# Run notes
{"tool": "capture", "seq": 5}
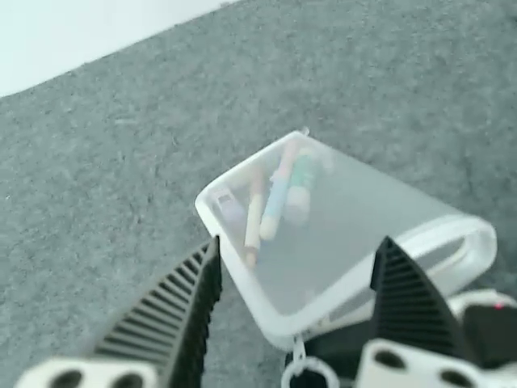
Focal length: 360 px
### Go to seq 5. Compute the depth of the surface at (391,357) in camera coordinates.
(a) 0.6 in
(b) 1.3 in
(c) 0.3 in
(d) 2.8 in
(d) 2.8 in

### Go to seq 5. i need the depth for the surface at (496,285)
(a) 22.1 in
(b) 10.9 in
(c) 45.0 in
(b) 10.9 in

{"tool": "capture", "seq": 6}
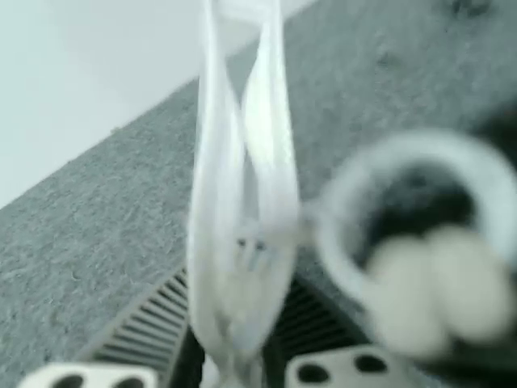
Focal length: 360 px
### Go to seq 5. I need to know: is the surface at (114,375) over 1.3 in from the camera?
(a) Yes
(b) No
(a) Yes

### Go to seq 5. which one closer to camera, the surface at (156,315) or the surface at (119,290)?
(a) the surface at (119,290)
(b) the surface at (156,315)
(b) the surface at (156,315)

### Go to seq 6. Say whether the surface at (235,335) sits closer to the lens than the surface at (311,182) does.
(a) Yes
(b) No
(a) Yes

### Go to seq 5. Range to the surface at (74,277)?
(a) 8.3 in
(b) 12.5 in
(b) 12.5 in

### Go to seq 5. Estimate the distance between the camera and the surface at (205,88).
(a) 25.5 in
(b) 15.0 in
(b) 15.0 in

